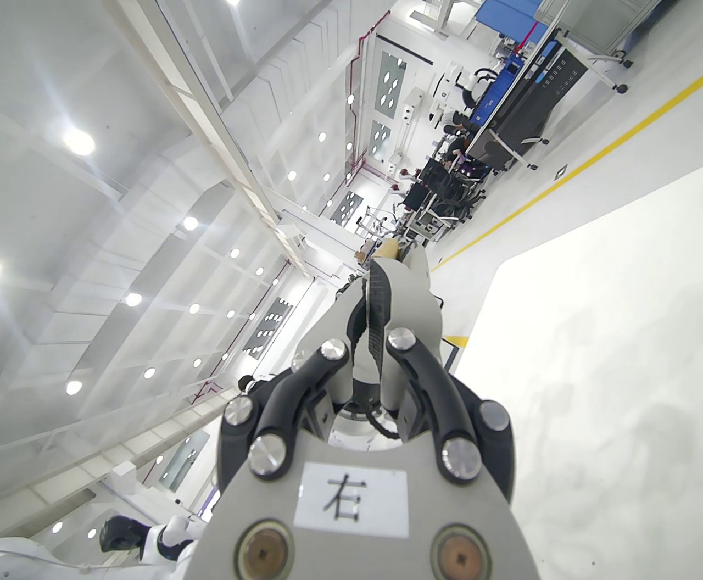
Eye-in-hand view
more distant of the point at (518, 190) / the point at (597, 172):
The point at (518, 190).
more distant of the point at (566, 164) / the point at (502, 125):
The point at (502, 125).
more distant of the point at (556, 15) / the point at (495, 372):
The point at (556, 15).
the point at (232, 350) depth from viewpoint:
21.2 ft.
